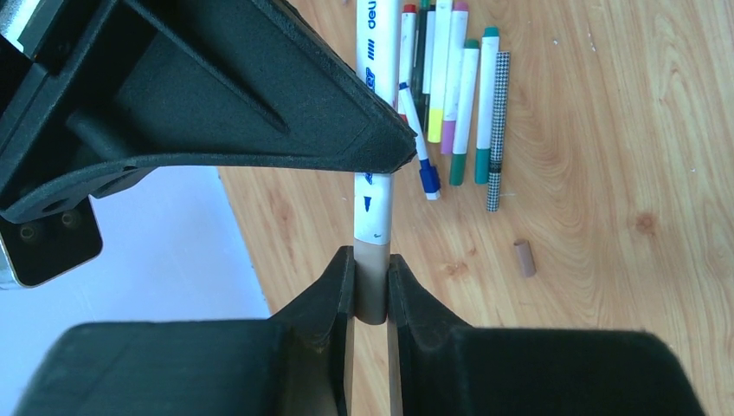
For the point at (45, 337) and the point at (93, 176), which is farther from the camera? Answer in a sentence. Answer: The point at (45, 337) is the farther one.
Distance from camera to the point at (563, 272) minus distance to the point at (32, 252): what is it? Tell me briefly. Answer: Approximately 16.3cm.
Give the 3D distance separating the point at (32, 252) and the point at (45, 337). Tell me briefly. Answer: About 49.0cm.
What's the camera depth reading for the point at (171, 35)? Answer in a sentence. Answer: I'd estimate 9.2cm.
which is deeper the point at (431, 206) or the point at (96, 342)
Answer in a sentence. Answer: The point at (431, 206) is the farther one.
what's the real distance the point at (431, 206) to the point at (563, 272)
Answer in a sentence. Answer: It comes to 13.3cm.
